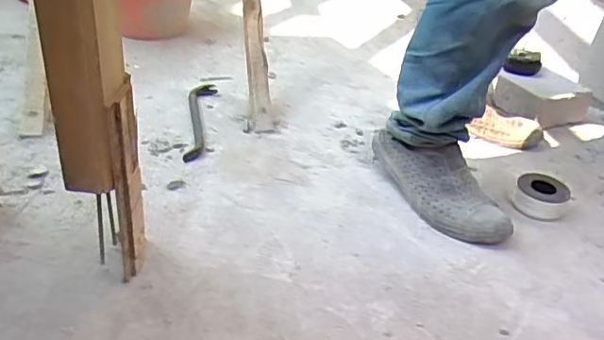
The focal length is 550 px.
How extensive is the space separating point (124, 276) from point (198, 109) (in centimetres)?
48.9

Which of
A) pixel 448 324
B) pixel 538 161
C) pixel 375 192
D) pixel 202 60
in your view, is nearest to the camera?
pixel 448 324

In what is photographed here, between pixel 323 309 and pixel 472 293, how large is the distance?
0.205 meters

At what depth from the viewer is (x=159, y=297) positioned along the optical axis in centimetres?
68.7

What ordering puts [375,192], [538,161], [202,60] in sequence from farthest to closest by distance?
[202,60] > [538,161] > [375,192]

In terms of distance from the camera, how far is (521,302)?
2.398ft

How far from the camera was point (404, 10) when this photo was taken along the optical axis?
1.949m

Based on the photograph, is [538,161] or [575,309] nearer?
[575,309]

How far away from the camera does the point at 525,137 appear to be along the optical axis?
109.4 cm

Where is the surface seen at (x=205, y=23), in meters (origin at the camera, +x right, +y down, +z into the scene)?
(-0.272, -0.413, 1.557)

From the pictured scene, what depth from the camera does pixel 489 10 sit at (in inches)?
29.11

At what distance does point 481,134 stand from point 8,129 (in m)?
0.884

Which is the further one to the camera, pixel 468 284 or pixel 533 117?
pixel 533 117

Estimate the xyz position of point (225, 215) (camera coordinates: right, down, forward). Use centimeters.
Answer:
(-11.4, 6.8, 82.4)

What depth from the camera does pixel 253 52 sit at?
1095 millimetres

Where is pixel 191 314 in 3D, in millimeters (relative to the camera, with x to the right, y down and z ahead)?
(-134, 174, 671)

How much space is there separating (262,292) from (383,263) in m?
0.180

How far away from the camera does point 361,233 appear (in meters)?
0.821

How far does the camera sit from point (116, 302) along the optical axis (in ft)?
2.215

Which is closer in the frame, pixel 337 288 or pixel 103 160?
pixel 103 160

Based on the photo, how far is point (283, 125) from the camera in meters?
1.094

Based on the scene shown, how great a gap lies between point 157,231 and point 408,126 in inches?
16.18

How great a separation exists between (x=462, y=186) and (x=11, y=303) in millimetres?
634
